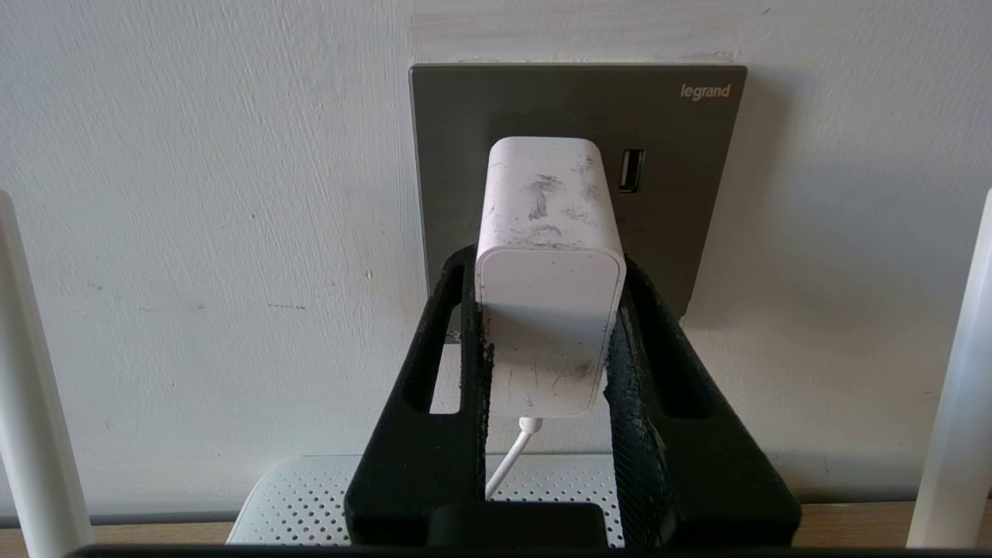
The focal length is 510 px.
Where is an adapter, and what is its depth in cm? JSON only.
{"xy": [549, 272], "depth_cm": 10.1}
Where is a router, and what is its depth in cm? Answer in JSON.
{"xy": [294, 496], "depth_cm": 20.2}
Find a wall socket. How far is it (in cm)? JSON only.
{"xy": [681, 154], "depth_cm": 14.4}
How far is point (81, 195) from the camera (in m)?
0.16
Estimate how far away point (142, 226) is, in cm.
16.3
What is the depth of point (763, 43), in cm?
13.9
